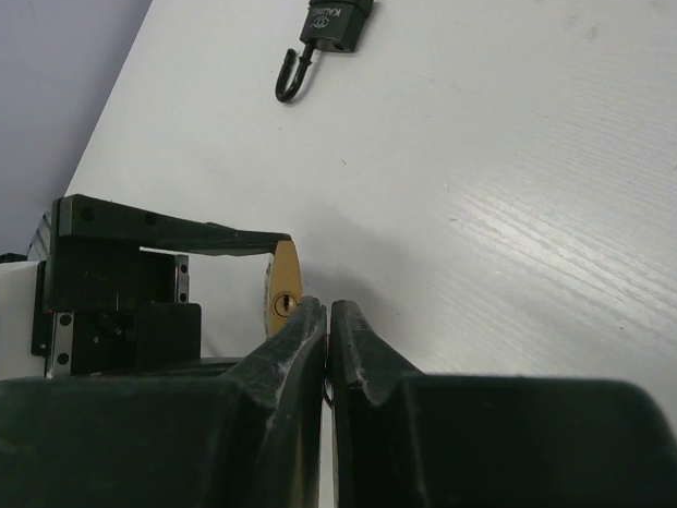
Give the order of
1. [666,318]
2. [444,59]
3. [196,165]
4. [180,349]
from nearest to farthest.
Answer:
[666,318] < [180,349] < [444,59] < [196,165]

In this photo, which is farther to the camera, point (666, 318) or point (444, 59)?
point (444, 59)

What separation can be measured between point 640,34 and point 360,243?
20.5cm

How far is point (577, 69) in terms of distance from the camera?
247mm

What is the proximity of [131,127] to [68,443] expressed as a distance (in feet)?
2.131

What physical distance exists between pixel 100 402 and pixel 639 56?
0.293 meters

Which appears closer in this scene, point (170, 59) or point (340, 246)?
point (340, 246)

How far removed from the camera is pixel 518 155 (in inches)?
10.16

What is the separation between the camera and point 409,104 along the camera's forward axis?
0.314 metres

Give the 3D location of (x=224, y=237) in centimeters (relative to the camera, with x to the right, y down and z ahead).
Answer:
(-6.7, -1.0, 25.1)

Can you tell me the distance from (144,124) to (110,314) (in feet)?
1.305

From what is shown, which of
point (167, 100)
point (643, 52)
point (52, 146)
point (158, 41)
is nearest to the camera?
point (643, 52)

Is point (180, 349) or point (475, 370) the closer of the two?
point (475, 370)

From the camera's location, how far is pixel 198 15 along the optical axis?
537 millimetres

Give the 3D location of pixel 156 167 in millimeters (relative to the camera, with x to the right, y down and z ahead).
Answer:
(-224, -107, 523)

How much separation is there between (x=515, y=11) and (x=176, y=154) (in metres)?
0.381

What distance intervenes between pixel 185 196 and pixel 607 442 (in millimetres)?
481

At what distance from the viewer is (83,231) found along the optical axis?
0.717ft

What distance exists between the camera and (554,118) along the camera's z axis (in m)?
0.250

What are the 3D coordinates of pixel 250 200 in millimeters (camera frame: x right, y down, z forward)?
(-83, -51, 400)

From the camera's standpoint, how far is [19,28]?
0.577 m

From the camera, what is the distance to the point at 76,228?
216 mm

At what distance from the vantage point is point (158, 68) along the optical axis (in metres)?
0.577
